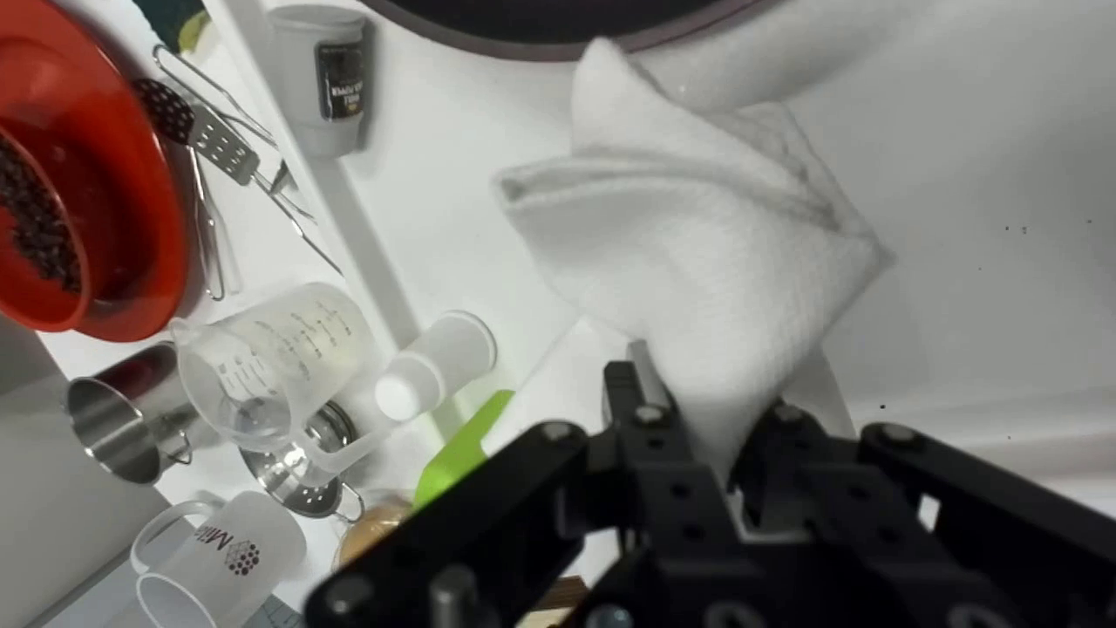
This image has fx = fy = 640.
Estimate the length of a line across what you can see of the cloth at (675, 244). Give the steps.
True size ≈ 6.9 cm
Edge pixels: (593, 319), (800, 132)
Size in the image = √((800 - 593)² + (319 - 132)²) = 279 px
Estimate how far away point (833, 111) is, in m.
0.262
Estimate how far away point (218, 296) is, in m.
0.461
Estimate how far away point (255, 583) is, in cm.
52.6
